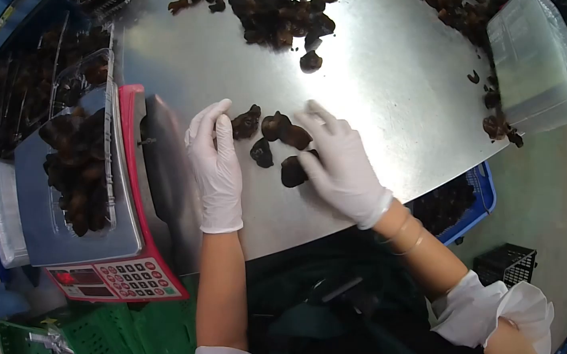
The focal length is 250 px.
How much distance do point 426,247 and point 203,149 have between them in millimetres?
298

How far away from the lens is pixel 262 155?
0.32 metres

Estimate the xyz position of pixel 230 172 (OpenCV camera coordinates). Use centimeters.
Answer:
(-6.0, -0.5, 27.5)

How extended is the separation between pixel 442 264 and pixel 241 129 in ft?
1.05

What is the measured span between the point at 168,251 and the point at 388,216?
29.1cm

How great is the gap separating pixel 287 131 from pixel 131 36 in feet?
2.43

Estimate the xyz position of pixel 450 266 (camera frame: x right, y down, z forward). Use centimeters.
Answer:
(22.3, 12.4, 25.7)

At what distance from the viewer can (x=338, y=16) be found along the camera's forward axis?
0.34m

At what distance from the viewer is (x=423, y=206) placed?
905 mm

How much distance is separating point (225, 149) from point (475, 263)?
1.52 metres

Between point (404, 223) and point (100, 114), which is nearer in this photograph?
point (100, 114)

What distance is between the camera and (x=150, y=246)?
25.7 centimetres

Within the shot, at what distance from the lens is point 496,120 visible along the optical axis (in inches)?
12.23

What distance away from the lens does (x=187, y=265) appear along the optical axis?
0.35 m

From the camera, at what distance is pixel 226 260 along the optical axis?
11.23 inches

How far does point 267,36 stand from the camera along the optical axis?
32.2 centimetres

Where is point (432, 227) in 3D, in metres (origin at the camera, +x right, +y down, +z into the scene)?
(0.641, 0.226, 0.901)

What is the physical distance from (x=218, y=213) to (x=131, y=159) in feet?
0.42

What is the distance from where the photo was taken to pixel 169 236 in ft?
1.02
